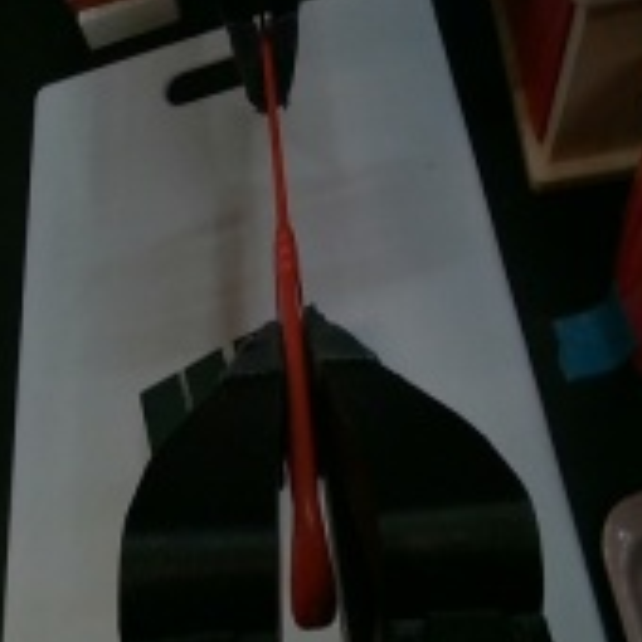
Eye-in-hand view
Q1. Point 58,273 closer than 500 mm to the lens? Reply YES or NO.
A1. YES

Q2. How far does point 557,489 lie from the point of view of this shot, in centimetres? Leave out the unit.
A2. 28.3

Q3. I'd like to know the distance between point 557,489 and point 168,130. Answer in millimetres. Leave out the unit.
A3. 284

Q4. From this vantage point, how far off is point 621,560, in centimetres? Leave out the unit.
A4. 26.9

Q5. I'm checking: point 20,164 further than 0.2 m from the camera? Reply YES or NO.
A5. YES

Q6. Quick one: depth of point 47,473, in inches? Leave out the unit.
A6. 12.5

